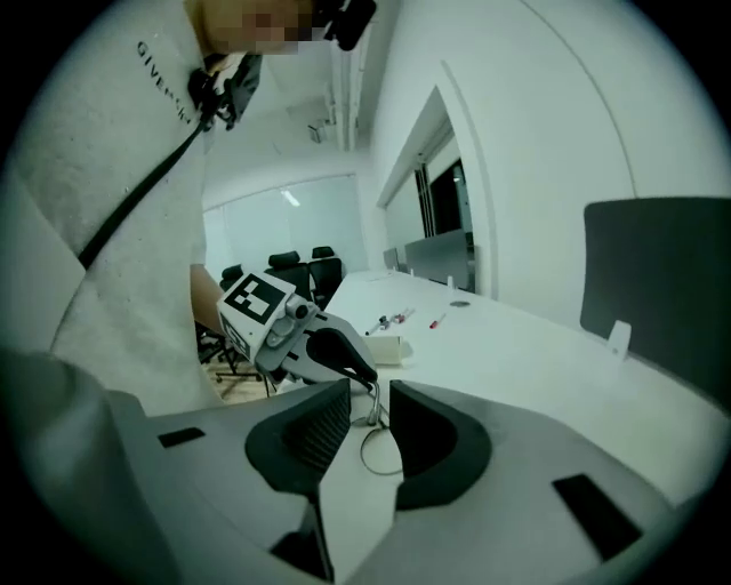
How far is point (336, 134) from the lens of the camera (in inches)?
83.93

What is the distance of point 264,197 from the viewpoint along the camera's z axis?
7.616 feet

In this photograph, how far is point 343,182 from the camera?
244.3cm

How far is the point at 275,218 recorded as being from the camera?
7.915 feet

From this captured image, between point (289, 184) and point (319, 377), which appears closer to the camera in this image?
point (319, 377)

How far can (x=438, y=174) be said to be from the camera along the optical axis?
111.4 cm

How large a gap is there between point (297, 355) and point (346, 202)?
2784 millimetres

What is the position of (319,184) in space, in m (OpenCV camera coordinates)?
(-0.775, -1.719, 2.403)

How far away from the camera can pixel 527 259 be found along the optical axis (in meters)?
0.426

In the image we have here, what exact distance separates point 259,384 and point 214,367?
35.99 inches

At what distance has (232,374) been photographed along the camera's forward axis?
52.96 inches

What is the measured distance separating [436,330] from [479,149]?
69.6 cm

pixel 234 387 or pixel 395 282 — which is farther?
pixel 234 387

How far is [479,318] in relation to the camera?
0.398 m

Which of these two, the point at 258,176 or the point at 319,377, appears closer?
the point at 319,377

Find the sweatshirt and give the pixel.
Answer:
[107,193]

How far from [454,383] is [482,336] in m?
0.157

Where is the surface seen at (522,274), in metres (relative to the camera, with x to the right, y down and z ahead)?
(0.505, -0.061, 0.454)
